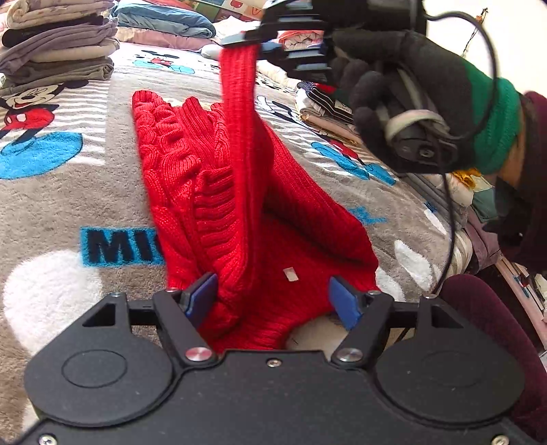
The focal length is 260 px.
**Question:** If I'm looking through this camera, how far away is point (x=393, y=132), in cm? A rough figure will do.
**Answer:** 14

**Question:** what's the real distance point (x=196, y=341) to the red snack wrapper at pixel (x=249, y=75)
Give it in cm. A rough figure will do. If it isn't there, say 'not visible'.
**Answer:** not visible

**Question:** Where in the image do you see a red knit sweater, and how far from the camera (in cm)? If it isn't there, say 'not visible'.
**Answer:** (x=212, y=191), 19 centimetres

